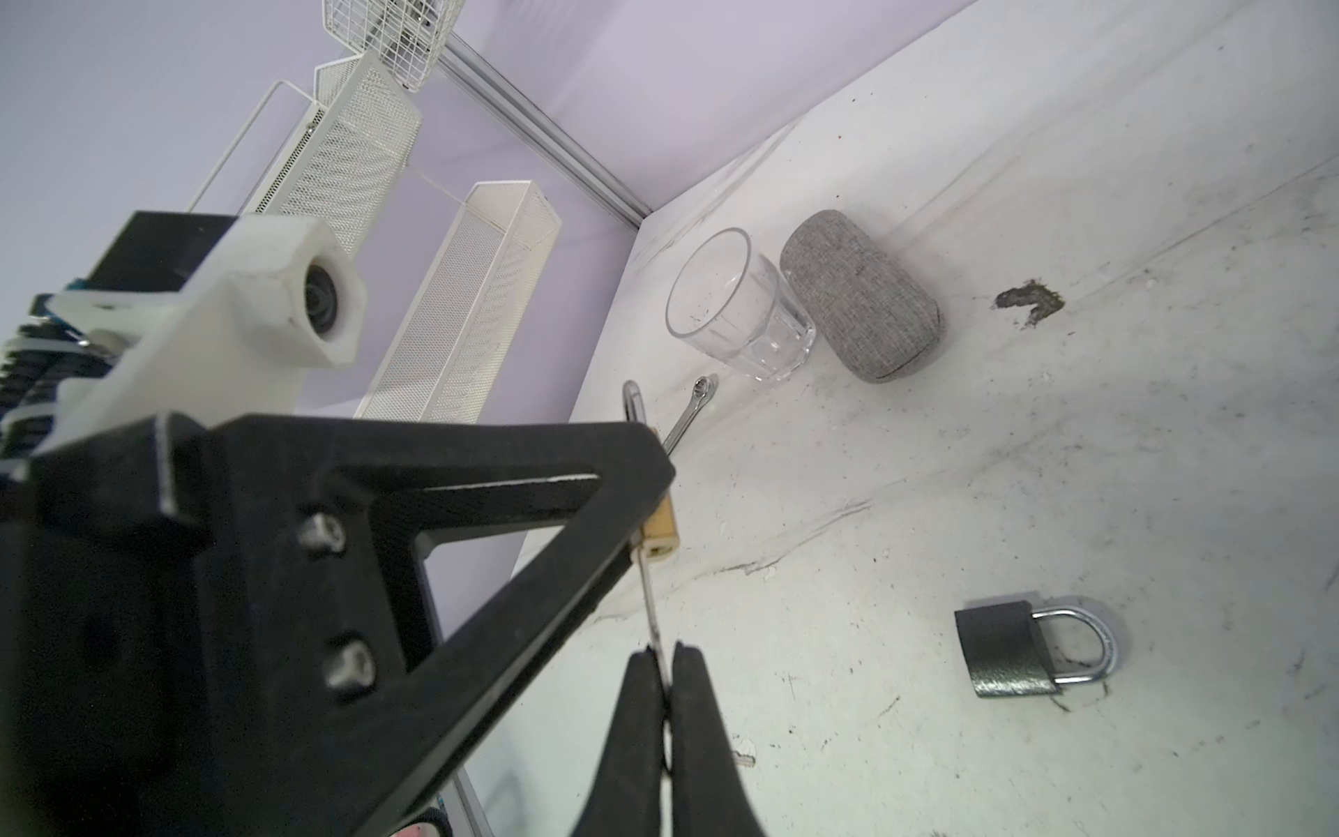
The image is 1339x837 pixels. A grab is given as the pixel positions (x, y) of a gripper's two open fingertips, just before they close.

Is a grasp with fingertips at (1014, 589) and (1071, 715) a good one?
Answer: Yes

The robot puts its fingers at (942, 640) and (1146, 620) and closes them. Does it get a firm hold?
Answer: Yes

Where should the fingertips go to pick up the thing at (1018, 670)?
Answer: [[1011, 578], [1071, 732]]

